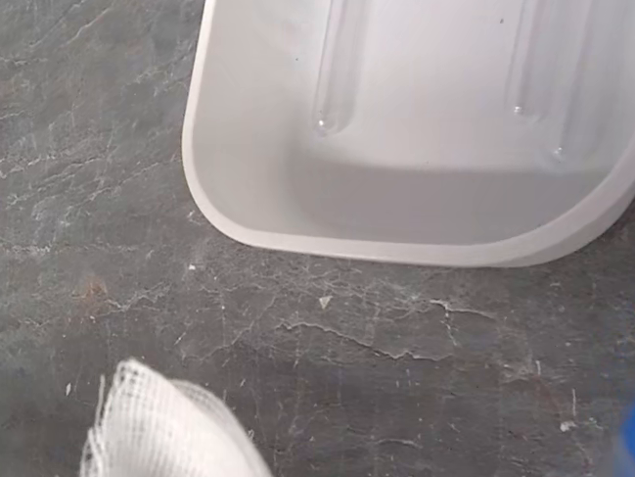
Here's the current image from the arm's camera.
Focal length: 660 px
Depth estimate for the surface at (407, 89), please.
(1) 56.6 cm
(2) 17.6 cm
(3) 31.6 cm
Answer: 3
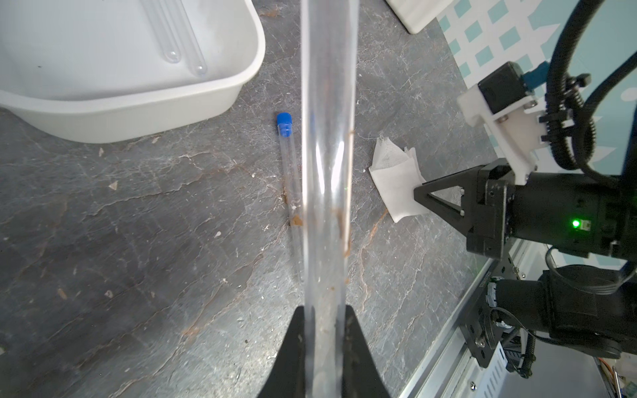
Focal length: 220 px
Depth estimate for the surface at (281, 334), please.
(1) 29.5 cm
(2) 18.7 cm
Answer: 2
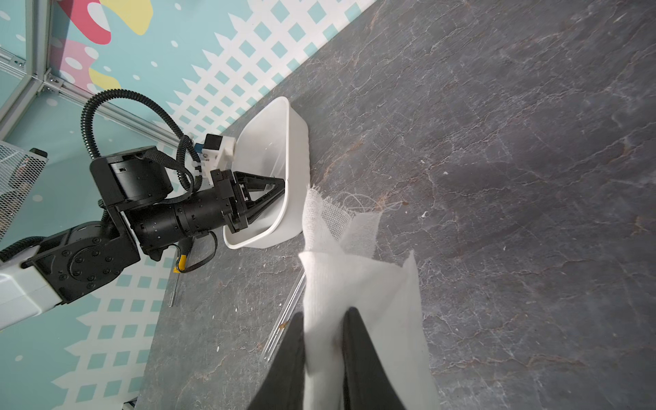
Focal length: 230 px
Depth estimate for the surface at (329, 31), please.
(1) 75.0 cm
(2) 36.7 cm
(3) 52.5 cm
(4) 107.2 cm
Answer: 3
